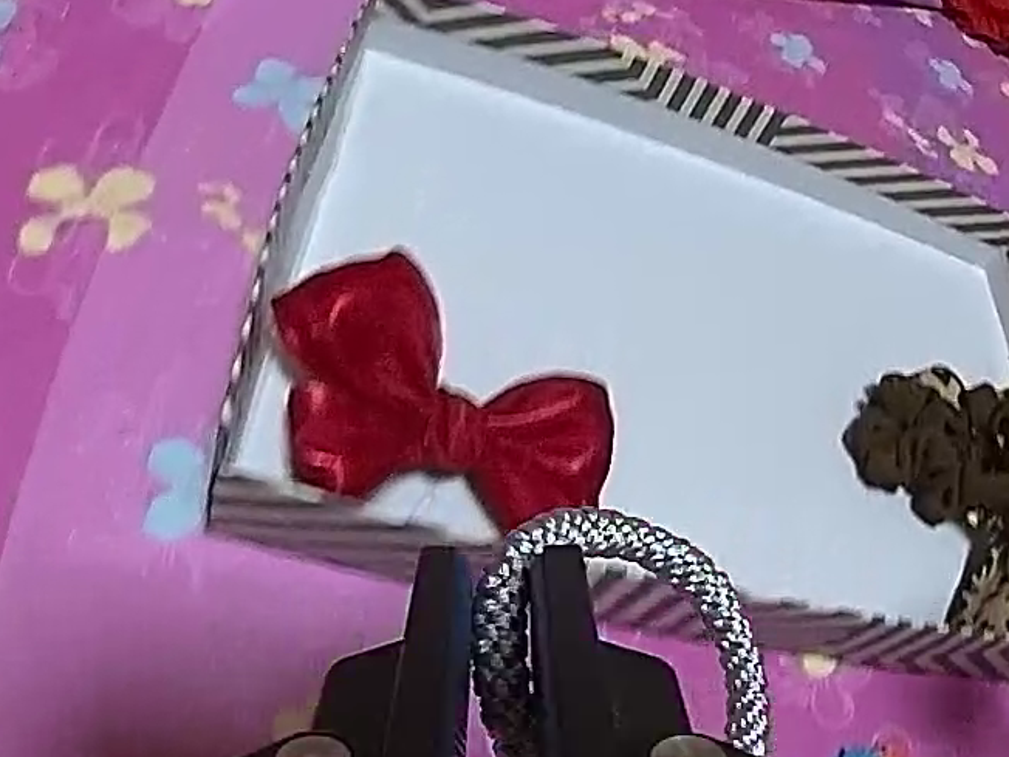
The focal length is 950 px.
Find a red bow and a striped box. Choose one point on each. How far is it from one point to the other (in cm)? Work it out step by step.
Red bow: pixel (441, 412), depth ≈ 25.6 cm
Striped box: pixel (667, 81), depth ≈ 37.8 cm
Gap in the image plane ≈ 15.0 cm
Depth gap = 37.8 - 25.6 = 12.2 cm
Distance = √(gap in the image plane² + depth gap²) = √(15.0² + 12.2²) = 19.3 cm
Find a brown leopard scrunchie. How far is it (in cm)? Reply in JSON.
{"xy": [961, 466], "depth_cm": 31.5}
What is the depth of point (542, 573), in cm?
11.5
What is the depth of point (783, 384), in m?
0.338
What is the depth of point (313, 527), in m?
0.221
